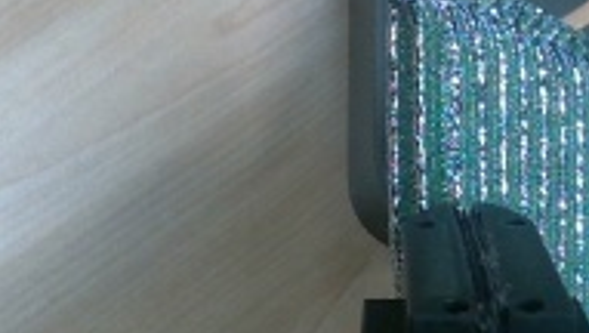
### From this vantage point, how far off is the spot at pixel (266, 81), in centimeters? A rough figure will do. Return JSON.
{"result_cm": 24}

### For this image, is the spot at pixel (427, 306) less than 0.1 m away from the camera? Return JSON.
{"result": true}

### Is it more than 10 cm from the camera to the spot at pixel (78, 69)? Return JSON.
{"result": true}

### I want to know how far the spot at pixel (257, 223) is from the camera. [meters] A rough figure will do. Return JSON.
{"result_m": 0.23}

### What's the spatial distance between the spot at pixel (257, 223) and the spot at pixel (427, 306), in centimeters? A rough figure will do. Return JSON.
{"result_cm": 15}

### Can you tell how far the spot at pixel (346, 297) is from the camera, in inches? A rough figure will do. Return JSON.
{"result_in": 9}

